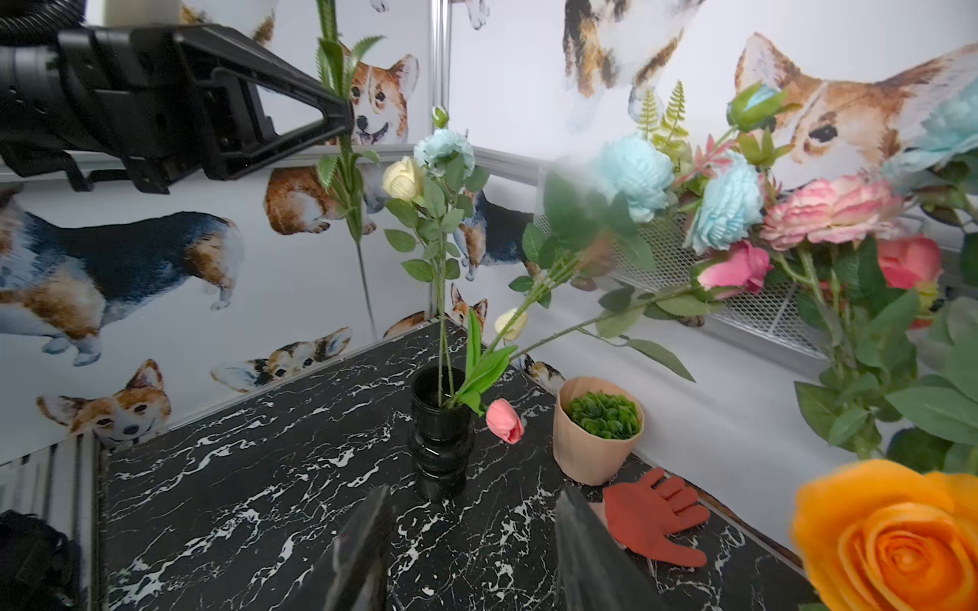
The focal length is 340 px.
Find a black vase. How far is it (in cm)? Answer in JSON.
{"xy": [439, 436], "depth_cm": 47.5}
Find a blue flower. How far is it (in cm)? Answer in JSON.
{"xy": [433, 151], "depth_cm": 51.1}
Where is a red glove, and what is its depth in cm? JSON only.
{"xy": [647, 512], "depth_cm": 51.4}
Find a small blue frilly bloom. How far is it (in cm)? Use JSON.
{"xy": [728, 213], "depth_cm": 25.7}
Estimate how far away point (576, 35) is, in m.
0.549
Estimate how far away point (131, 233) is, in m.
0.530
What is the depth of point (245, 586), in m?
0.425
